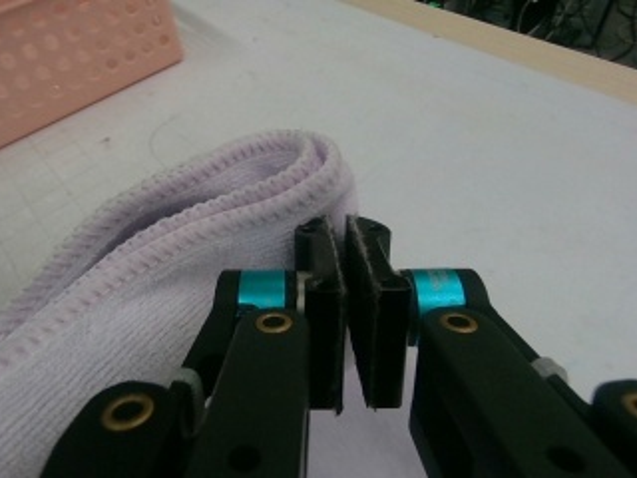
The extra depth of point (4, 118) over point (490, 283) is 0.087 m.
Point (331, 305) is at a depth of 0.080 m.
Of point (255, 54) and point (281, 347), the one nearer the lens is point (281, 347).
